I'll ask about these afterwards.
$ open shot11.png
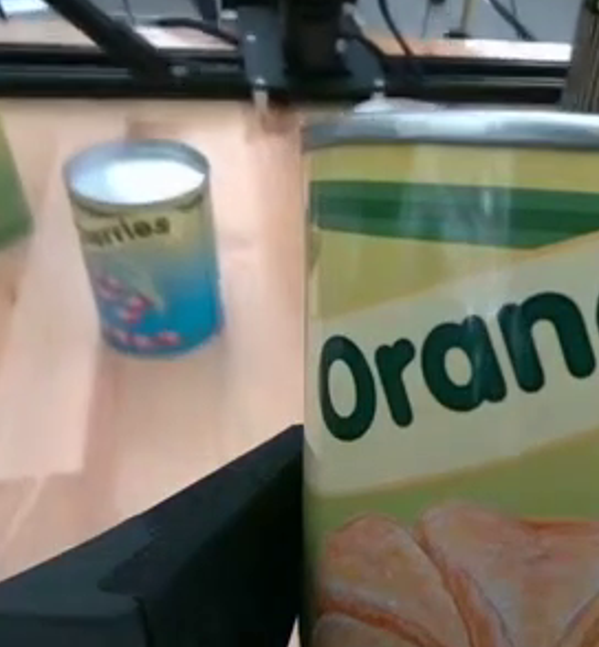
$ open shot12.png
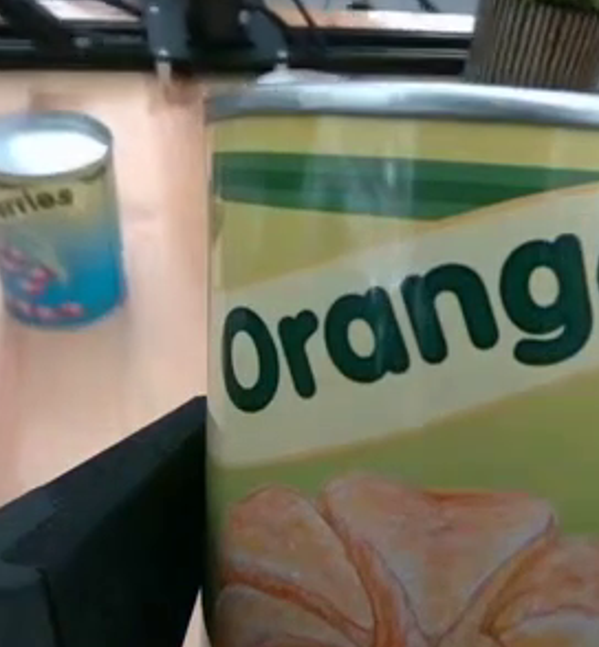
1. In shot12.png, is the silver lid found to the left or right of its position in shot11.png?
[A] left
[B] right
[A] left
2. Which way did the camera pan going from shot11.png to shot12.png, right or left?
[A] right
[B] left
[A] right
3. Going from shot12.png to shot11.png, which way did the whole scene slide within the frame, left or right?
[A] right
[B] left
[A] right
